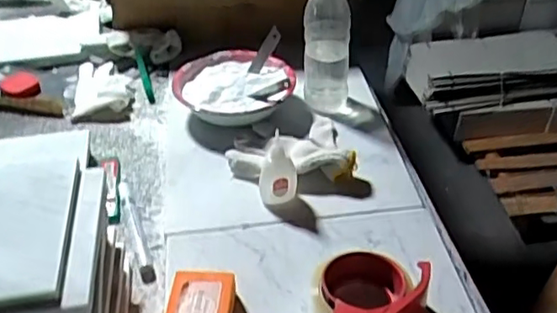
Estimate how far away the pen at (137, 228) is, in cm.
70.2
